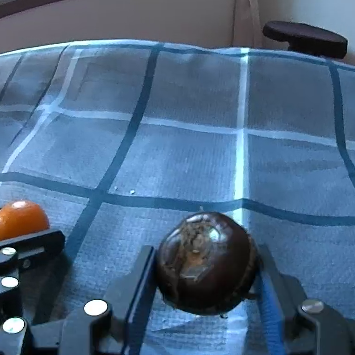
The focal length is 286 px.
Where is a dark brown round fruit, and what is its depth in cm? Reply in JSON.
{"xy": [205, 269], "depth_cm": 9.7}
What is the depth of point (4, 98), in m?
0.29
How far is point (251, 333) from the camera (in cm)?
12.1
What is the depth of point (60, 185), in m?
0.21
